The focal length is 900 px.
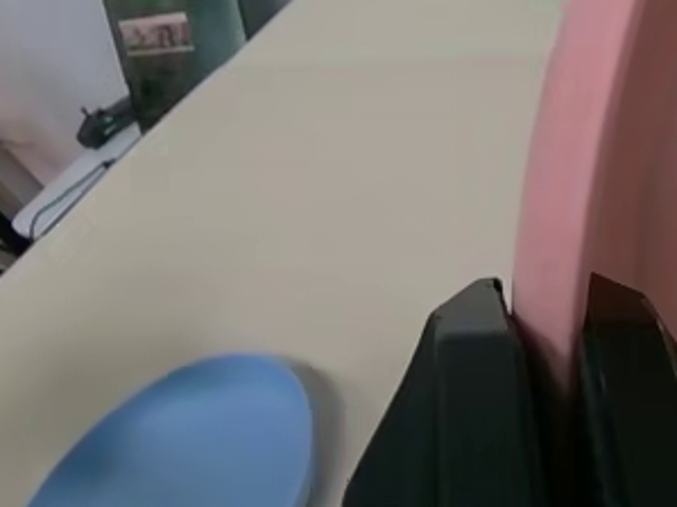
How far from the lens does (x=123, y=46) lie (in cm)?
117.6

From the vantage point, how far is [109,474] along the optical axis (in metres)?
0.513

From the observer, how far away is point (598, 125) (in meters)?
0.073

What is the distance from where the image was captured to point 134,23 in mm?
1144

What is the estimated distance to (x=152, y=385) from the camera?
532 mm

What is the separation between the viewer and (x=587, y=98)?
75 mm

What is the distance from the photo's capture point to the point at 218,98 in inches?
33.35

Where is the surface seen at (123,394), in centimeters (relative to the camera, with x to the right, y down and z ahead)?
(-12.9, 8.6, 56.5)

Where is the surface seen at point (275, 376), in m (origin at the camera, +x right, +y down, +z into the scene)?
(-0.032, 0.065, 0.484)

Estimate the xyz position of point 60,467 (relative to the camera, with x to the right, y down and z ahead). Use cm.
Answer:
(-15.1, 11.8, 51.6)

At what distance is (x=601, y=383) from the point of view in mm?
70

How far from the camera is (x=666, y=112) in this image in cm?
11.6
